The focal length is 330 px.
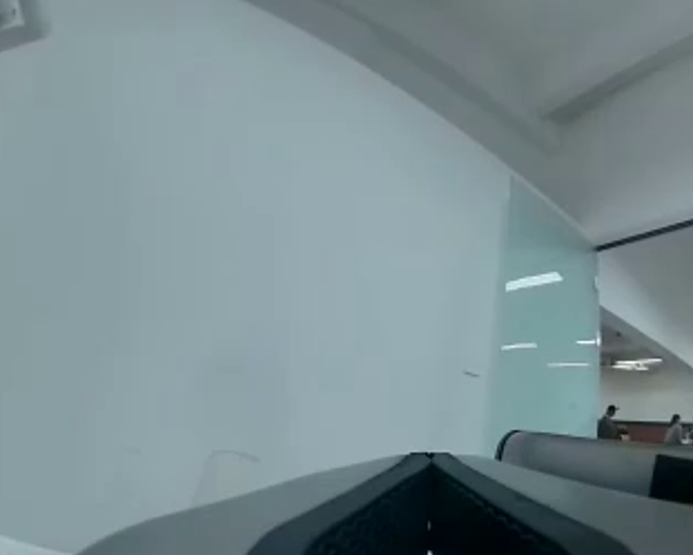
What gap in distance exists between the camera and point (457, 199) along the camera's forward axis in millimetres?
1348

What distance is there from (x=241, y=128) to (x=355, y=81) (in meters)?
0.527

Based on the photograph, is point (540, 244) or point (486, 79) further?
point (486, 79)

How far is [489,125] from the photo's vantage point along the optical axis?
1879 mm

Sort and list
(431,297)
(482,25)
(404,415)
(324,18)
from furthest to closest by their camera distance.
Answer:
1. (482,25)
2. (324,18)
3. (431,297)
4. (404,415)

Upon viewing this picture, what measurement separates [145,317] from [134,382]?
6.44 inches

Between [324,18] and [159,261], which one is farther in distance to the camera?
[324,18]

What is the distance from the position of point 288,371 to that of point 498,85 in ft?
6.948

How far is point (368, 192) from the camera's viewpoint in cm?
117.7

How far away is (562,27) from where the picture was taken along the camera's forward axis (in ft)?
5.050

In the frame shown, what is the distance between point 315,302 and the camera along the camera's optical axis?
1.023 metres

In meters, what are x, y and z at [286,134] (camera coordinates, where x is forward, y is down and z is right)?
(1.095, -0.472, -0.211)

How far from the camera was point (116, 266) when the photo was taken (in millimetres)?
835

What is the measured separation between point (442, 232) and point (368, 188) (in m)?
0.342

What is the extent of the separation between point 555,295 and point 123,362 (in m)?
1.718

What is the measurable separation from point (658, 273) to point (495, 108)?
223.2cm

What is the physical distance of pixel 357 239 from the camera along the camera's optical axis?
3.678 ft

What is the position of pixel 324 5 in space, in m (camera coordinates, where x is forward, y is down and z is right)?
(1.483, -1.382, -0.175)

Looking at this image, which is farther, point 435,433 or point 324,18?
point 324,18

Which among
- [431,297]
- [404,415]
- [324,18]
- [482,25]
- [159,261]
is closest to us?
[159,261]

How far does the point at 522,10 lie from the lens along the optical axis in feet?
5.052

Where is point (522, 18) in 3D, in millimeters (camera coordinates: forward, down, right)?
(1595, -1641, 1001)

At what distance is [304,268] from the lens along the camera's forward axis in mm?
1032
